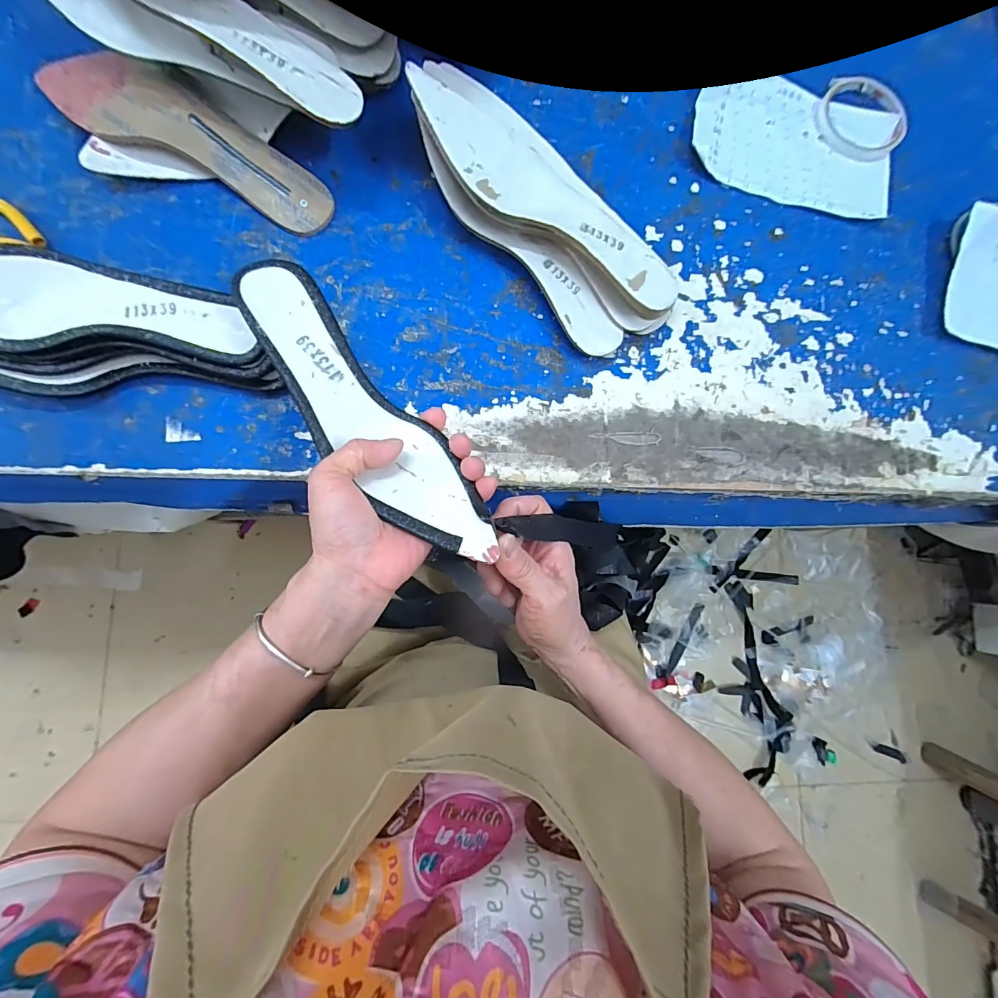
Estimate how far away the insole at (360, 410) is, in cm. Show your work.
Edge pixels: (239, 273), (480, 562)
Physical size ≈ 25.4 cm
Apparent size = √((480 − 239)² + (562 − 273)²) = 376 px
Focal length ≈ 420 px
Depth = focal length × physical size / apparent size = 420 × 25.4 / 376 = 28.4 cm
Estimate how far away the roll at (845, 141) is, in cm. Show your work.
Edge pixels: (814, 119), (907, 119)
Physical size ≈ 9.1 cm
Apparent size = 907 − 814 = 93 px
Depth = focal length × physical size / apparent size = 420 × 9.1 / 93 = 41.1 cm
